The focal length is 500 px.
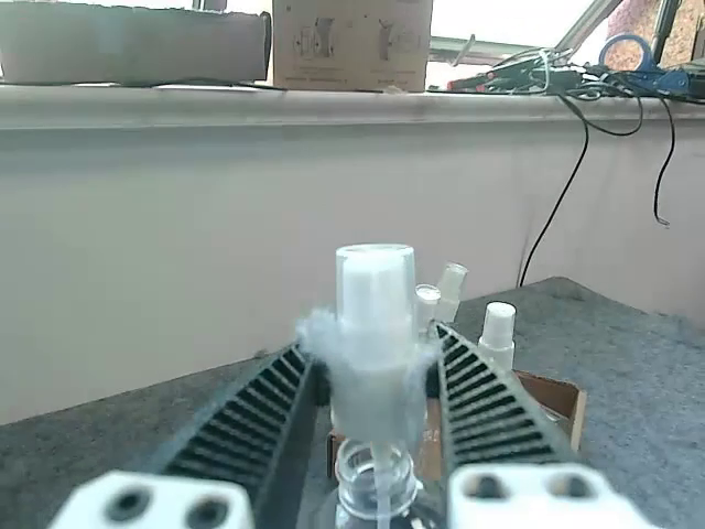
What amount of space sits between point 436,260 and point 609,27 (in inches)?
33.74

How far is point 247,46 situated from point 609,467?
43.4cm

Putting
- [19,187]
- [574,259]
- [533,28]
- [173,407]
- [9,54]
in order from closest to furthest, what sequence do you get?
1. [9,54]
2. [19,187]
3. [173,407]
4. [574,259]
5. [533,28]

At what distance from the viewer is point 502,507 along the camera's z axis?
2.88 inches

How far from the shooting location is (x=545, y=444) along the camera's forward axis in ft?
0.294

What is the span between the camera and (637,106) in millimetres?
684

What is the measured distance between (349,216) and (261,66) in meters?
0.192

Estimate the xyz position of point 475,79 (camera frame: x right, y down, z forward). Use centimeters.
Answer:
(14.3, -21.3, 57.8)

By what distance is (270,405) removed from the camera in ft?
0.353

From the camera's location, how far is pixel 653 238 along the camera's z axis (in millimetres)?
851

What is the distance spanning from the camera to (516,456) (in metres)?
0.087

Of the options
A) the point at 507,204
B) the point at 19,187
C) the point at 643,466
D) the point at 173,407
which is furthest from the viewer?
the point at 507,204

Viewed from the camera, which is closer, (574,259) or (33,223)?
(33,223)

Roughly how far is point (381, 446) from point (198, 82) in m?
0.321

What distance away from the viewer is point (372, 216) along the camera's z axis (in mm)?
544

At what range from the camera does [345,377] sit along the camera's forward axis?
0.127 metres

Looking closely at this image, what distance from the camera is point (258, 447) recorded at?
97 mm

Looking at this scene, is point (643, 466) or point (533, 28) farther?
point (533, 28)

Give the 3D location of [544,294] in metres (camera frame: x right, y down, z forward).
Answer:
(0.295, 0.047, 0.763)

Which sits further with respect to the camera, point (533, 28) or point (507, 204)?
point (533, 28)

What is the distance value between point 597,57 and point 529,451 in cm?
85.4

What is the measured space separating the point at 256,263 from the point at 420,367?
377 millimetres

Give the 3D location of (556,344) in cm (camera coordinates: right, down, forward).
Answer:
(25.4, 9.9, 61.9)
